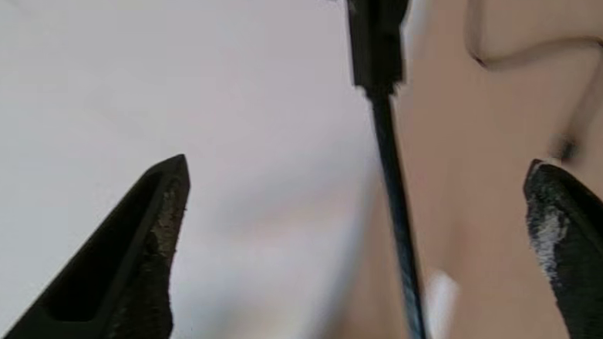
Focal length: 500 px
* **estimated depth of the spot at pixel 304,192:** 0.469 meters
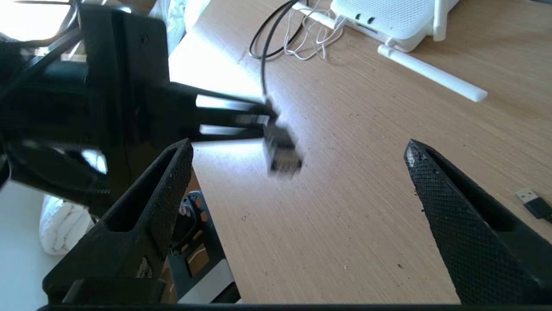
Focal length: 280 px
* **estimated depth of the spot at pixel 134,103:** 0.163 meters
